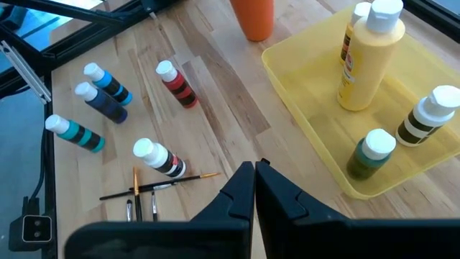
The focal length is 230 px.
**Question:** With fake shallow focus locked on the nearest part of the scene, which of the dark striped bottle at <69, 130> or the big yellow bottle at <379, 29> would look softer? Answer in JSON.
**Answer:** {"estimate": "the dark striped bottle"}

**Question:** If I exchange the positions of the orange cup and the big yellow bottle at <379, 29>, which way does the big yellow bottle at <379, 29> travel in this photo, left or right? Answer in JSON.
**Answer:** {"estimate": "left"}

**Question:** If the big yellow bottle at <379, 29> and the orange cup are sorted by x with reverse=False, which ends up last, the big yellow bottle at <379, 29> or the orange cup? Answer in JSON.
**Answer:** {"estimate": "the big yellow bottle"}

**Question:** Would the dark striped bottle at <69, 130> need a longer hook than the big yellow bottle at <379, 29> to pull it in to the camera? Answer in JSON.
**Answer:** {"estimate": "yes"}

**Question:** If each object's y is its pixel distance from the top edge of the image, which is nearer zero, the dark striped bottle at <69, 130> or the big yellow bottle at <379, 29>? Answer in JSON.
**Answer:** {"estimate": "the big yellow bottle"}

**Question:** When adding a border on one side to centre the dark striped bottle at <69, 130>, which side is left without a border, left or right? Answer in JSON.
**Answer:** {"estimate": "right"}

